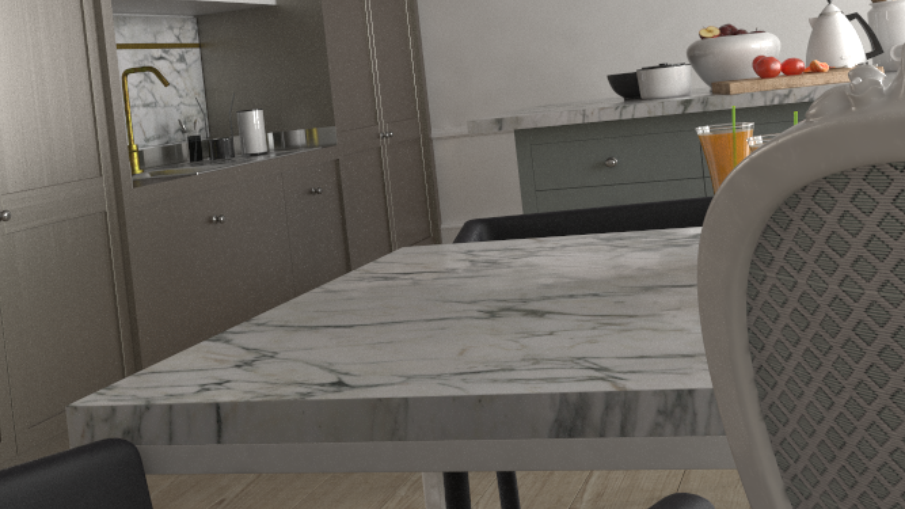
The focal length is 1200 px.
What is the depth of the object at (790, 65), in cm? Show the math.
Edge pixels: (753, 66), (828, 67)
Real size ≈ 20.4 cm
Apparent size = √((828 − 753)² + (67 − 66)²) = 75 px
Distance = focal length × real size / apparent size = 1200 × 20.4 / 75 = 326.4 cm
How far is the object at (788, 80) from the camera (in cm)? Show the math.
Edge pixels: (710, 89), (847, 74)
Real size ≈ 37.4 cm
Apparent size = √((847 − 710)² + (89 − 74)²) = 138 px
Distance = focal length × real size / apparent size = 1200 × 37.4 / 138 = 325.2 cm
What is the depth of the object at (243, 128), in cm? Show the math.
Edge pixels: (187, 141), (265, 131)
Real size ≈ 28.2 cm
Apparent size = √((265 − 187)² + (141 − 131)²) = 79 px
Distance = focal length × real size / apparent size = 1200 × 28.2 / 79 = 428.4 cm
